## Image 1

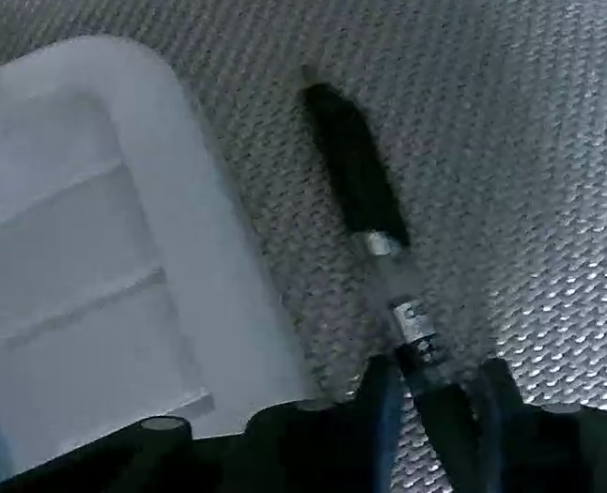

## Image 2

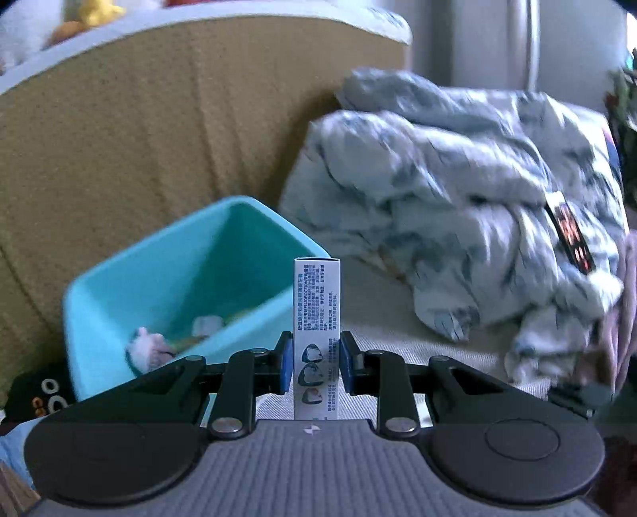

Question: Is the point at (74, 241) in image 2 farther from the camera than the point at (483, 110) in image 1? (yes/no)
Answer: yes

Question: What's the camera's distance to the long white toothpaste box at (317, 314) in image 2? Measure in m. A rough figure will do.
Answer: roughly 0.12m

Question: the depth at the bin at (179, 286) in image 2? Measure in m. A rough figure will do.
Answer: roughly 0.35m

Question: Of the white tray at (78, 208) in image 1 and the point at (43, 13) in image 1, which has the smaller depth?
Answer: the white tray at (78, 208) in image 1

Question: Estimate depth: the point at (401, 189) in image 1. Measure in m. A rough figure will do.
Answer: roughly 0.18m

